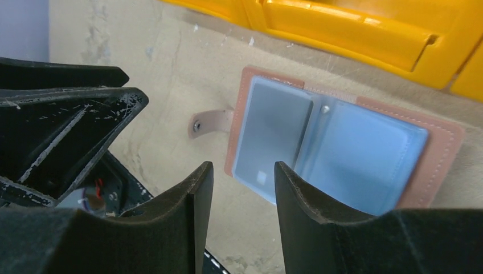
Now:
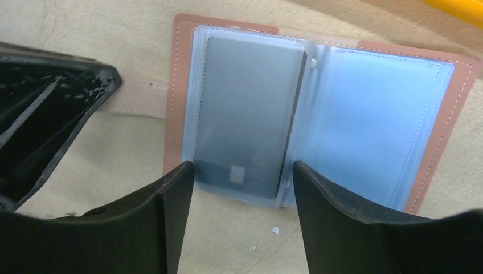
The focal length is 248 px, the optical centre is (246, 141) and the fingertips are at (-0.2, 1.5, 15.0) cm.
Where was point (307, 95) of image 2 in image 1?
[317, 131]
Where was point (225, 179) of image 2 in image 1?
[255, 180]
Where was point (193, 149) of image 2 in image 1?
[239, 153]
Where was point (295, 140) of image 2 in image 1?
[303, 160]
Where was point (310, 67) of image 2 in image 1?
[321, 112]
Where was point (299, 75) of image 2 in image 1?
[306, 116]
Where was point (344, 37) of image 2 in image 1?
[350, 93]
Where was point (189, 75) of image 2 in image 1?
[246, 107]
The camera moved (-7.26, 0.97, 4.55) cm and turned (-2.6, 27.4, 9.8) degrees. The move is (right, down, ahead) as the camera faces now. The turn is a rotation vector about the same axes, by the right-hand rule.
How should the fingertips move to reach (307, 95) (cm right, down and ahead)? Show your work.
Same point in image 1: (317, 131)
Lens distortion: small
Corrected for the turn = (317, 131) rotated by (2.6, -27.4, -9.8) degrees = (193, 118)
Disparity in x = 193 − 307 = -114 px
Pixels from centre = 193 − 246 = -53 px
Depth = (focal length × move right − pixels from centre × move ahead) / disparity = (248 × (-7.26) − (-53) × 4.55) / (-114) = (-1800.48 − (-241.15)) / (-114) = -1559.33 / (-114) = 13.7 cm
Right of the camera = (x − centre x) × depth / focal length = (307 − 246) × 13.7 / 248 = 3.4 cm
Down from the camera = (y − centre y) × depth / focal length = (95 − 141) × 13.7 / 248 = -2.5 cm
From the fingertips = (right, down, depth) − fingertips = (3.4, -2.5, 13.7) − (-0.2, 1.5, 15.0) = (3.6, -4.0, -1.3) cm
Between the fingers? no
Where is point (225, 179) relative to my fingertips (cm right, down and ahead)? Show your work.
Same point in image 1: (255, 180)
Lens distortion: small
Corrected for the turn = (255, 180) rotated by (2.6, -27.4, -9.8) degrees = (136, 180)
Disparity in x = 136 − 225 = -89 px
Pixels from centre = 136 − 246 = -110 px
Depth = (focal length × move right − pixels from centre × move ahead) / disparity = (248 × (-7.26) − (-110) × 4.55) / (-89) = (-1800.48 − (-500.5)) / (-89) = -1299.98 / (-89) = 14.6 cm
Right of the camera = (x − centre x) × depth / focal length = (225 − 246) × 14.6 / 248 = -1.2 cm
Down from the camera = (y − centre y) × depth / focal length = (179 − 141) × 14.6 / 248 = 2.2 cm
From the fingertips = (right, down, depth) − fingertips = (-1.2, 2.2, 14.6) − (-0.2, 1.5, 15.0) = (-1.0, 0.7, -0.4) cm
Between the fingers? yes
